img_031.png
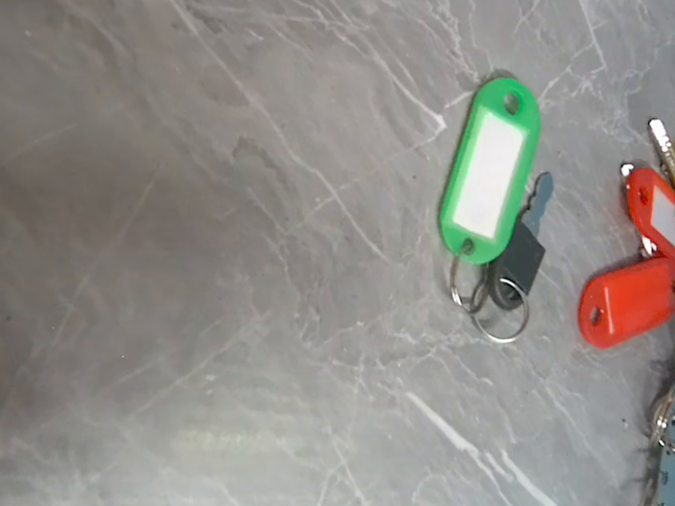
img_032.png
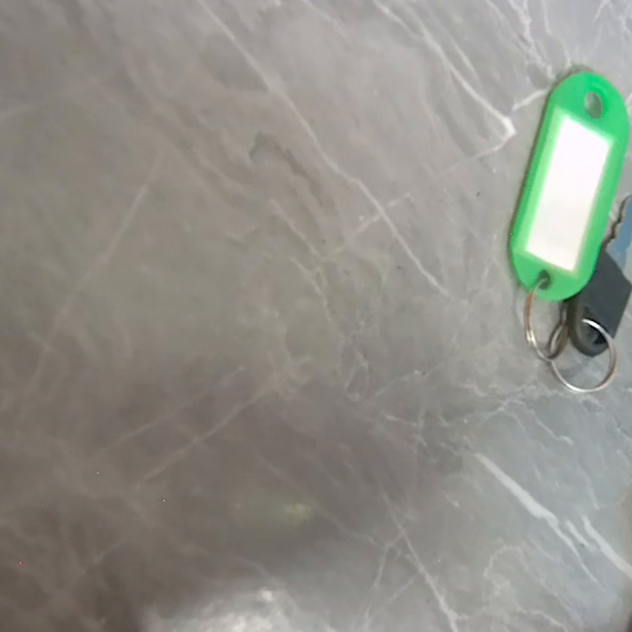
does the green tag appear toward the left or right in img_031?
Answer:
right
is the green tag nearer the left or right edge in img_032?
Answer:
right
